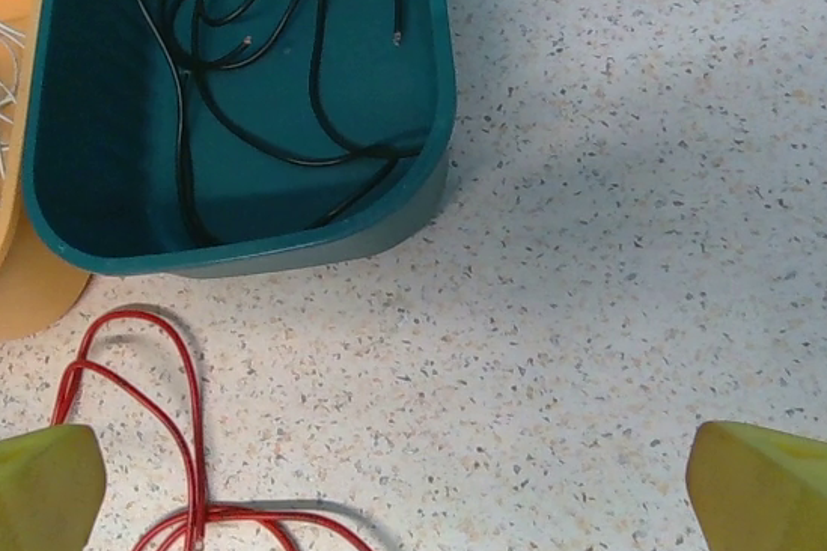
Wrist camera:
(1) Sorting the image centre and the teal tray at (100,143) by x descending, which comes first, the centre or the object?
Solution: the centre
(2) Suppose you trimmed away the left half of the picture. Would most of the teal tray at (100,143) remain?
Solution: no
